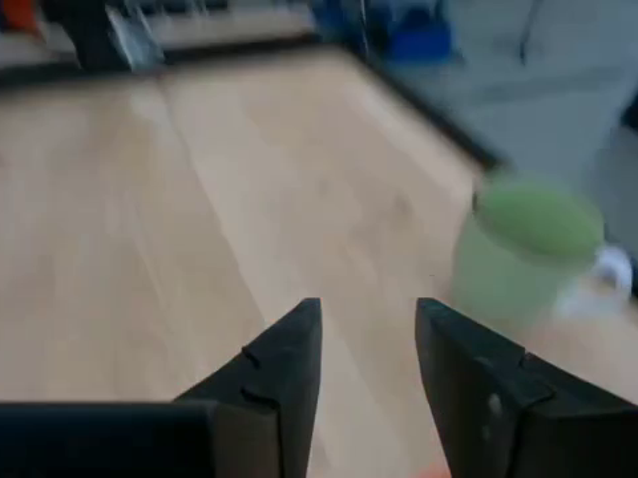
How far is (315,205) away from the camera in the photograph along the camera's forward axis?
42.5 cm

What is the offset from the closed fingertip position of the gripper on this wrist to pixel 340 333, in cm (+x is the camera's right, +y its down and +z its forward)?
(0.5, 5.3, 21.7)

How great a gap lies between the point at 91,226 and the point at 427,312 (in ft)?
1.200

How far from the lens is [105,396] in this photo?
0.280 meters

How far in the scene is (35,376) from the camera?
286 mm

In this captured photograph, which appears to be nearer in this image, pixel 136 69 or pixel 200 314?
pixel 200 314

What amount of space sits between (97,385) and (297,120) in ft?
1.208

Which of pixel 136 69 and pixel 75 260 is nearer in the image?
pixel 75 260

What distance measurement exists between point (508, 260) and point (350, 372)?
0.131 metres

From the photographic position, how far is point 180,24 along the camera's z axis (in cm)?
67.4

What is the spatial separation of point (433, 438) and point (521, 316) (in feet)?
0.349

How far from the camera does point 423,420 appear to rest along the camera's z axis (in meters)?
0.285

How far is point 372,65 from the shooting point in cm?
64.3

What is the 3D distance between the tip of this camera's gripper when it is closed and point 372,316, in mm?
237

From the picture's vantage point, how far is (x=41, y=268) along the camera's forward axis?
13.64 inches

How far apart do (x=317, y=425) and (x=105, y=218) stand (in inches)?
10.33

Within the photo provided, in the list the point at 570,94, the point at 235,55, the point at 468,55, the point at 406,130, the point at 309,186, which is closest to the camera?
the point at 309,186

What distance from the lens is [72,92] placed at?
0.540 m

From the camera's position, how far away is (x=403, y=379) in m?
0.305

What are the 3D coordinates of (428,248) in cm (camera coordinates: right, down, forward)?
(10.1, 0.9, 39.6)

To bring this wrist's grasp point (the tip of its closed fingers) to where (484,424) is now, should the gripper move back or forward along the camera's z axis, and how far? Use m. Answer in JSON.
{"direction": "back", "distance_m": 0.040}

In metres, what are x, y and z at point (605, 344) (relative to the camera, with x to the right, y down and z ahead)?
(0.226, 0.083, 0.334)

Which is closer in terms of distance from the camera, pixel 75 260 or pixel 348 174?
pixel 75 260

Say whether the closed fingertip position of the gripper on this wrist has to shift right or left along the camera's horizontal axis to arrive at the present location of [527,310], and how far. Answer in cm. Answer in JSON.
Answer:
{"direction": "right", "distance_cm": 13.2}

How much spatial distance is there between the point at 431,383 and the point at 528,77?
3014mm

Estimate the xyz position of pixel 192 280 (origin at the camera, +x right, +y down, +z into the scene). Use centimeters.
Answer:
(-10.3, 3.4, 35.0)

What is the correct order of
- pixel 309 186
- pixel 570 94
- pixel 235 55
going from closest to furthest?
pixel 309 186 < pixel 235 55 < pixel 570 94
